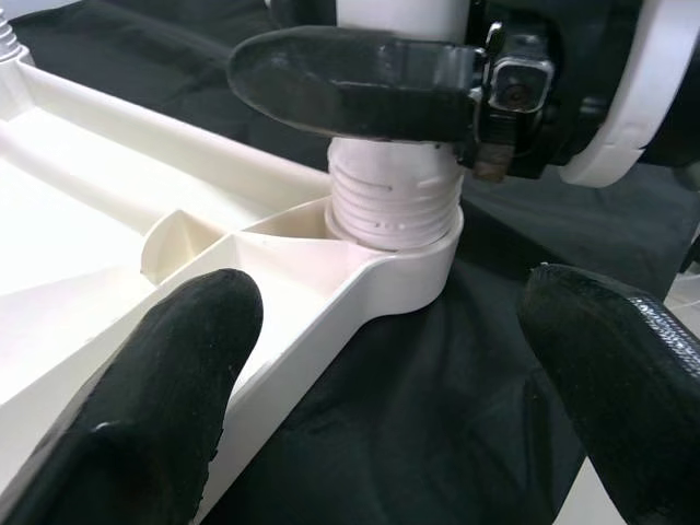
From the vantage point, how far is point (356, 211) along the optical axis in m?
0.17

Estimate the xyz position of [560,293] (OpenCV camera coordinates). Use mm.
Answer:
(38, 6, 83)

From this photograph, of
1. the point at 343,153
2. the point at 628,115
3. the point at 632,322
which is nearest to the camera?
the point at 632,322

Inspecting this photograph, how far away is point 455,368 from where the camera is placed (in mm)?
195

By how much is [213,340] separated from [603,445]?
67mm

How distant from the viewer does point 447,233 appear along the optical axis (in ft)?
0.59

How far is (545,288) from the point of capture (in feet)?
0.29

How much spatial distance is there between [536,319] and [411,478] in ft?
0.33

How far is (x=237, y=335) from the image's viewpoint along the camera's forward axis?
0.283 feet

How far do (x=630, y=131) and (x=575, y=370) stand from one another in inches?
2.17

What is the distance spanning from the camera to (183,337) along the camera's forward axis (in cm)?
7.0

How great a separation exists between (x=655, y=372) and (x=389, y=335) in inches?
5.84

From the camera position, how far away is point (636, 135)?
9.7 centimetres

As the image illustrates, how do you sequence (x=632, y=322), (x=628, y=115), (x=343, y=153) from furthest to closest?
(x=343, y=153), (x=628, y=115), (x=632, y=322)

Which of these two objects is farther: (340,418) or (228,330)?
(340,418)

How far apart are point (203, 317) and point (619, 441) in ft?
0.23

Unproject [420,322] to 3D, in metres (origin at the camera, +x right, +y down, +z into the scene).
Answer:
(0.031, 0.028, 0.211)

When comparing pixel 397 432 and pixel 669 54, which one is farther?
pixel 397 432

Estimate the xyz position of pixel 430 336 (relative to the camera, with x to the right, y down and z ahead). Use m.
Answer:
(0.034, 0.034, 0.206)

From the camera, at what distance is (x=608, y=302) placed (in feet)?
0.24

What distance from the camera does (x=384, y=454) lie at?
17.2 cm

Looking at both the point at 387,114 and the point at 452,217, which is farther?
the point at 452,217
